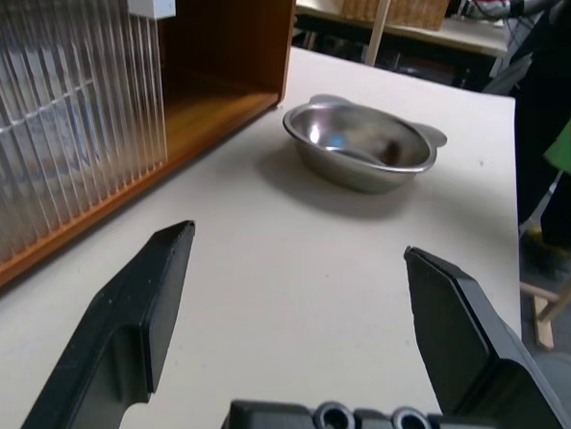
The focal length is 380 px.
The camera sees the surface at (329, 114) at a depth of 0.41m.
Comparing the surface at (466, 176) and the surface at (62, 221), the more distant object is the surface at (466, 176).
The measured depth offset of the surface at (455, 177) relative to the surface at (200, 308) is 0.17m.
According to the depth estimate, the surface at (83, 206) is 0.25m from the camera.
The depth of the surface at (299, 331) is 0.23m.
